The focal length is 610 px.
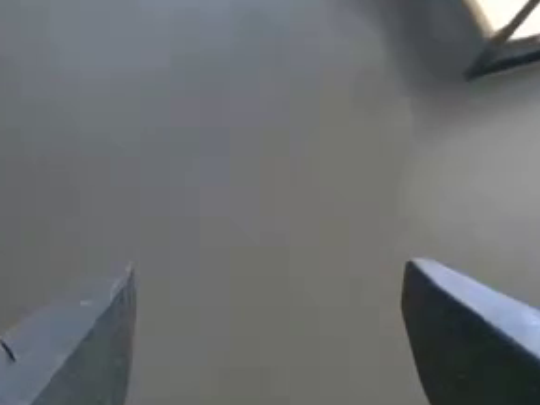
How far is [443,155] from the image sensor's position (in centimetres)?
42.7

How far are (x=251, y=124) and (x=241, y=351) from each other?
5.99 inches

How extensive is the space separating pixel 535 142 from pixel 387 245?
5.46 inches

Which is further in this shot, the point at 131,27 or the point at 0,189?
the point at 131,27

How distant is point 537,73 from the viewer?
1.518ft

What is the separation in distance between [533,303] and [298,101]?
0.20 meters

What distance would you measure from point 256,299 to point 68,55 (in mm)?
214

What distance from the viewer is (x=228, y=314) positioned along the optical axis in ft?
1.21

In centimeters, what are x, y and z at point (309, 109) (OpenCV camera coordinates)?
(2.6, -6.5, 42.6)

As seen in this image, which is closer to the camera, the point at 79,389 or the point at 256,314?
the point at 79,389

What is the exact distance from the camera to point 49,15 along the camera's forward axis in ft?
1.40

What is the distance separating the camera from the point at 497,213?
1.367 ft

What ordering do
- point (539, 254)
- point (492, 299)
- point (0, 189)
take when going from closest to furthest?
point (492, 299)
point (0, 189)
point (539, 254)

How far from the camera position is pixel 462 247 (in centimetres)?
40.4

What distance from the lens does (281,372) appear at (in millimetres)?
360

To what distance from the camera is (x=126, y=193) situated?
38.6 cm

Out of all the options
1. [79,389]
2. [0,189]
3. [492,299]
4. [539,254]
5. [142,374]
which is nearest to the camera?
[79,389]

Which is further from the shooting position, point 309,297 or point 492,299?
point 309,297

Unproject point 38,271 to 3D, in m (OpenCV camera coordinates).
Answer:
(-0.141, 0.042, 0.361)

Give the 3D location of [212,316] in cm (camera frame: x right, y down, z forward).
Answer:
(-3.6, 6.8, 36.6)

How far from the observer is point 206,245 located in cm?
38.1

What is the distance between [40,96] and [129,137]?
0.07 m

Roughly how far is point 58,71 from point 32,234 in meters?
0.12
